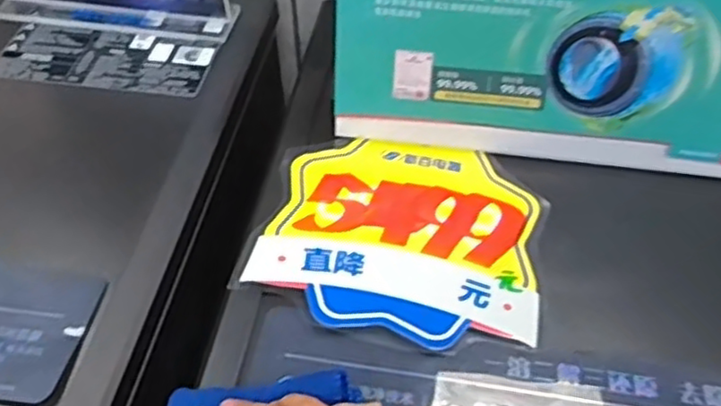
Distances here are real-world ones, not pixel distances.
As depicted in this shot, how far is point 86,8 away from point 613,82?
0.513 metres

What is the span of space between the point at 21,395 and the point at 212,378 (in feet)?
0.390

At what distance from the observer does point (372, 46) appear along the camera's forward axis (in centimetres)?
50.5

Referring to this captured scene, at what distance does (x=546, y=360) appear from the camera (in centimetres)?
44.6

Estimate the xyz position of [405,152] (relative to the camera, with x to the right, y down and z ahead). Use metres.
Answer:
(0.038, -0.043, 0.555)

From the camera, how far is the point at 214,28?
2.141ft

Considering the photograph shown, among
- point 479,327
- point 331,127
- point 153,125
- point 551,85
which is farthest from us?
point 153,125

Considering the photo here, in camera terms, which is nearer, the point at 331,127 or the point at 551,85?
the point at 551,85

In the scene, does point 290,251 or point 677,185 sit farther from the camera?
point 677,185

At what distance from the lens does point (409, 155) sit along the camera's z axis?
55.3cm

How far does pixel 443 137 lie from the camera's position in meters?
0.553

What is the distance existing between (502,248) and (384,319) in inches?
4.26

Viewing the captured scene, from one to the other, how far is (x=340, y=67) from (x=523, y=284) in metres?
0.212

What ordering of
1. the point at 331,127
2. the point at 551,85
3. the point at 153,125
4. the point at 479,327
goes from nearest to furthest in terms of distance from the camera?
1. the point at 479,327
2. the point at 551,85
3. the point at 331,127
4. the point at 153,125

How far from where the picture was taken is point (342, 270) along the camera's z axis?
483 mm

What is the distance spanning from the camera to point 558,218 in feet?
1.721

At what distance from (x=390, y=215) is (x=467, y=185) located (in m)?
0.071

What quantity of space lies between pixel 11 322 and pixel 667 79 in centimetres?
49.6

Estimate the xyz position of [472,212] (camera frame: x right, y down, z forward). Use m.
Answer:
(0.088, 0.006, 0.523)

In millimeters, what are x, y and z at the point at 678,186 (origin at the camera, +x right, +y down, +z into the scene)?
(263, -15, 550)

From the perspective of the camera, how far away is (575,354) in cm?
45.5

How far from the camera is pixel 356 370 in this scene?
44.6 centimetres

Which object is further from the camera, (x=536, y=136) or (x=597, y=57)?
(x=536, y=136)
